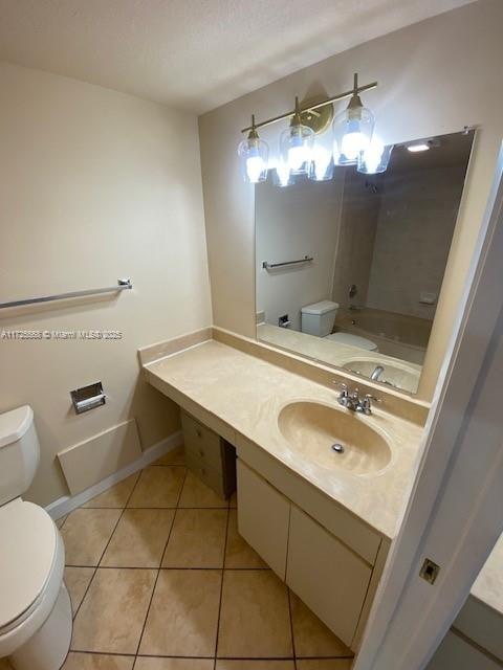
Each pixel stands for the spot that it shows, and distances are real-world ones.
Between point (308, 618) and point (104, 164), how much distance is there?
220 cm

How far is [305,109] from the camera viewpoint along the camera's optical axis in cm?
112

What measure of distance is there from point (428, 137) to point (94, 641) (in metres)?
2.24

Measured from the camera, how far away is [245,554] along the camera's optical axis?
142 centimetres

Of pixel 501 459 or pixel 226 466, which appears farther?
pixel 226 466

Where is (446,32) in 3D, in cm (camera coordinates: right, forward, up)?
(57, 82, 88)

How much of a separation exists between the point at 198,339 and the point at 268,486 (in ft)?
3.55

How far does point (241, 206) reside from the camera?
151 centimetres

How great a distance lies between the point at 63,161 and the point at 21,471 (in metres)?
1.34

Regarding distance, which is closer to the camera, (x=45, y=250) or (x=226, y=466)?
(x=45, y=250)

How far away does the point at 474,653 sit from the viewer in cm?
62

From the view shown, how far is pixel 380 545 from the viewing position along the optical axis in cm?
78

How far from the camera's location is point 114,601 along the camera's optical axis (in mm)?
1253

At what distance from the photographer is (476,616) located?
58 cm

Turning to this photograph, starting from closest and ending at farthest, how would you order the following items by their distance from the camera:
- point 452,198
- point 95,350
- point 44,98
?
point 452,198
point 44,98
point 95,350

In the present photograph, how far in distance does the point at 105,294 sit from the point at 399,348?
1.43 metres

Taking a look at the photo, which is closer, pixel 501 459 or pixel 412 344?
pixel 501 459

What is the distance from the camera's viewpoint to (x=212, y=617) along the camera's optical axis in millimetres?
1197

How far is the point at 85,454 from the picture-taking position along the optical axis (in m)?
1.60

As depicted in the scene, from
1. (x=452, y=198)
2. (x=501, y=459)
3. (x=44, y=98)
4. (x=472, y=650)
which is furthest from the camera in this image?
(x=44, y=98)

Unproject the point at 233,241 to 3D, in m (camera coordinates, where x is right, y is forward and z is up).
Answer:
(-0.11, 1.62, 0.54)

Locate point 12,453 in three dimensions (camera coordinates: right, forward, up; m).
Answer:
(-1.00, 1.17, -0.49)

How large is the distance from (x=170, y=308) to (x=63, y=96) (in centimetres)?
103
